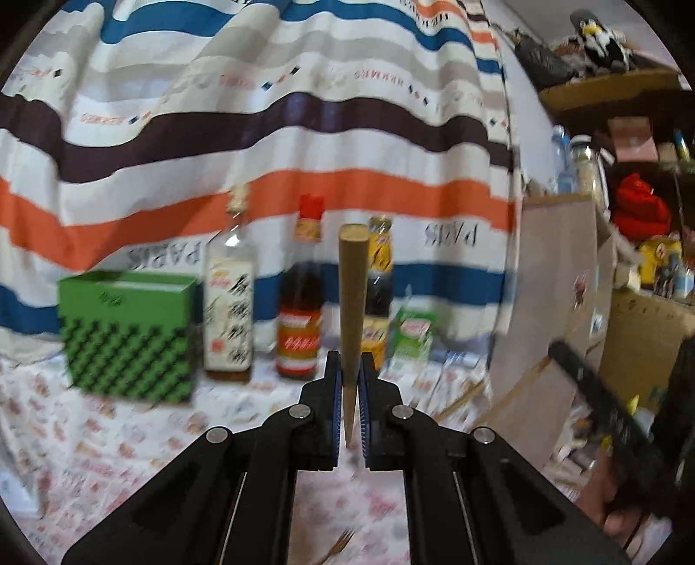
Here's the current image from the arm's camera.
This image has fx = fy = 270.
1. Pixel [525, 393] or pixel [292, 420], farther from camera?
Pixel [525, 393].
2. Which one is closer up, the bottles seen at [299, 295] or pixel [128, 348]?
Pixel [128, 348].
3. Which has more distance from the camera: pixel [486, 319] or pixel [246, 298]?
Pixel [486, 319].
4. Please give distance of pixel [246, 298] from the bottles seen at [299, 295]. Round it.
7 cm.
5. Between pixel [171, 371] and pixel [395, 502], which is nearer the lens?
Pixel [171, 371].
